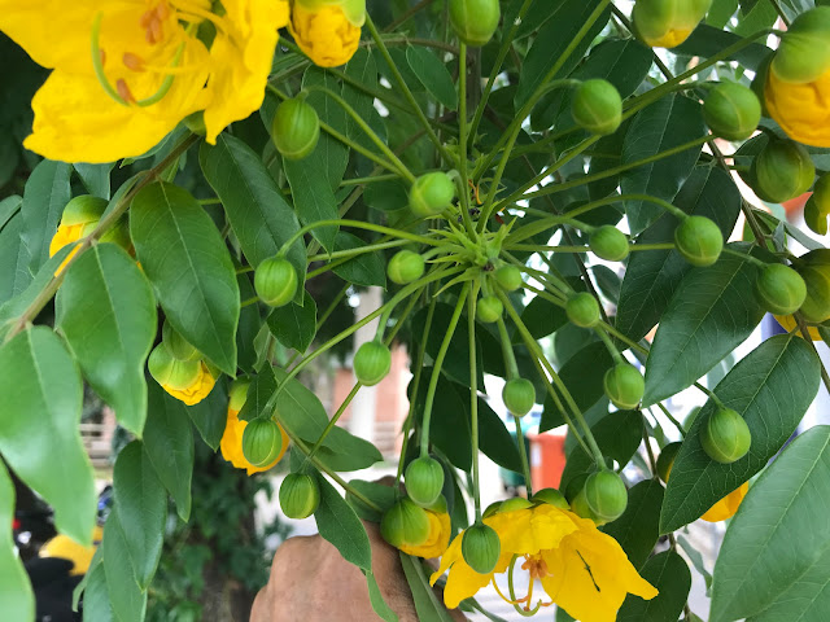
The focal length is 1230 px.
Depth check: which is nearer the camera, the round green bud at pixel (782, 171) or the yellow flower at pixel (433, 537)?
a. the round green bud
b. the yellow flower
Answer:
a.
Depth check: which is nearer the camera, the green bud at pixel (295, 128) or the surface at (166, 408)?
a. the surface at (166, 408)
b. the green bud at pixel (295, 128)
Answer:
b.
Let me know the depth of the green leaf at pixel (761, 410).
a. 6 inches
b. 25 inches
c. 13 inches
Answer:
c.
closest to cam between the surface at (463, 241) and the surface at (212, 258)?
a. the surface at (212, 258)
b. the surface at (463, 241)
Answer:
a.
